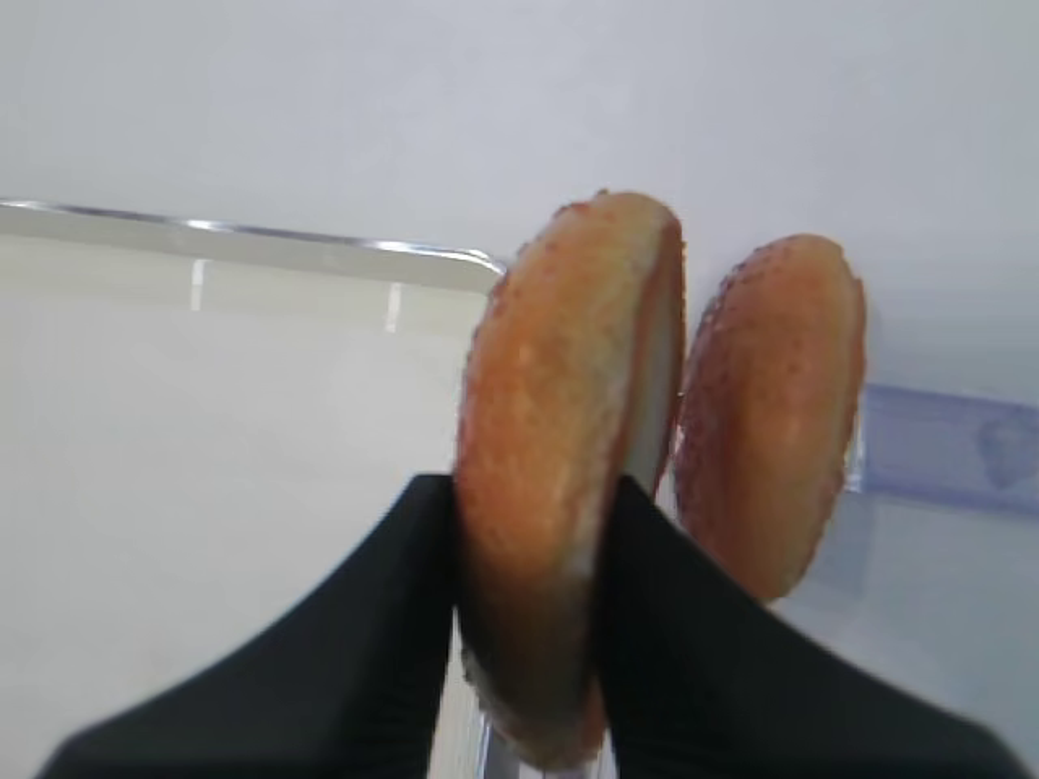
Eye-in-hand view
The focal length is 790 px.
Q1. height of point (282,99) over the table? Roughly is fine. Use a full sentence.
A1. Relative to the table, the height of point (282,99) is 0 cm.

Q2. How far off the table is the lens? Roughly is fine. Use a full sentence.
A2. The camera is 27 cm above the table.

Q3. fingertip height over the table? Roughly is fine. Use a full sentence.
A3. The fingertips are 14 cm off the table.

